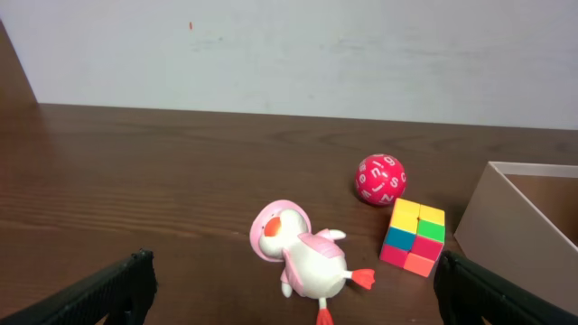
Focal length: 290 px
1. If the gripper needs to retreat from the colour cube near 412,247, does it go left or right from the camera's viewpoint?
left
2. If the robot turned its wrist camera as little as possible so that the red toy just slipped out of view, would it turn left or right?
left
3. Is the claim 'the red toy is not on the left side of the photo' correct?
yes
